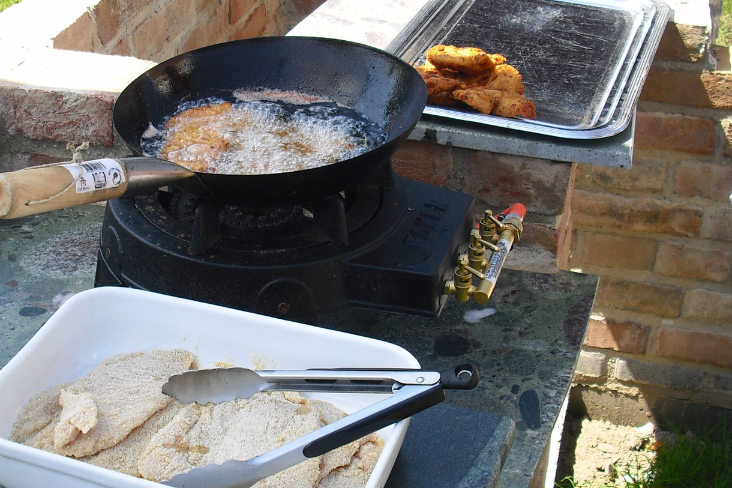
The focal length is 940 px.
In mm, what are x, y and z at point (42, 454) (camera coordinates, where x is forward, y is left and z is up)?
(1116, 388, -252)

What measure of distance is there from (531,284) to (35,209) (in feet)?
3.73

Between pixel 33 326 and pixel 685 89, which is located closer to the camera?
pixel 33 326

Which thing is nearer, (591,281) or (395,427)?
(395,427)

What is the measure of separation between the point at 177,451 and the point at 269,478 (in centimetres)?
14

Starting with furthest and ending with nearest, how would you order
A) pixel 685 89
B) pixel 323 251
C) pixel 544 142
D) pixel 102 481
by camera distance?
pixel 685 89 → pixel 544 142 → pixel 323 251 → pixel 102 481

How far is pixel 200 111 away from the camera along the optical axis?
1.82 m

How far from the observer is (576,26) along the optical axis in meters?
2.52

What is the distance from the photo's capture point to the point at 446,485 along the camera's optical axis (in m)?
1.27

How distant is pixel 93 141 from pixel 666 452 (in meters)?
2.61

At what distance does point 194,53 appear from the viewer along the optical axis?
6.21 feet

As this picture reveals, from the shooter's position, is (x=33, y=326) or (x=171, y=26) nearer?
(x=33, y=326)

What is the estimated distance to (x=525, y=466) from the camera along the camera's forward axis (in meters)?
1.59

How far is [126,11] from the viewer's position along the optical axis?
9.78ft

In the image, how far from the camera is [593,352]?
386 cm

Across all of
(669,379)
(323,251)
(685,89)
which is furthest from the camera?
(669,379)

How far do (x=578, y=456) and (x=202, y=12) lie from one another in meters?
2.35

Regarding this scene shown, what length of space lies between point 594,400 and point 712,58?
5.01 ft

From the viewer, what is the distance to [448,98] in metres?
2.08

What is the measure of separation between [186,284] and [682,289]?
2493 millimetres

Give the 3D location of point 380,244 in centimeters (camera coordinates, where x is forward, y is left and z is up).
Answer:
(167, -3, 0)

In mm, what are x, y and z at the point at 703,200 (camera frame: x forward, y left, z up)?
(3418, -1201, 156)

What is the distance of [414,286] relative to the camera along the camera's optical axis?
1.65 metres
